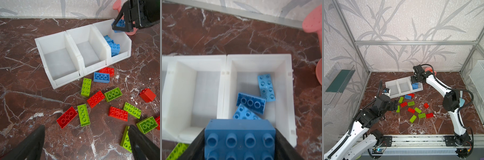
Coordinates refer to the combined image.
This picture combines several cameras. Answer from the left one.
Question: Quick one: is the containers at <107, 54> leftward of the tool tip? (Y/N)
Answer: N

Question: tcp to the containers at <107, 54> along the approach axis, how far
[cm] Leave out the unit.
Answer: 29.8

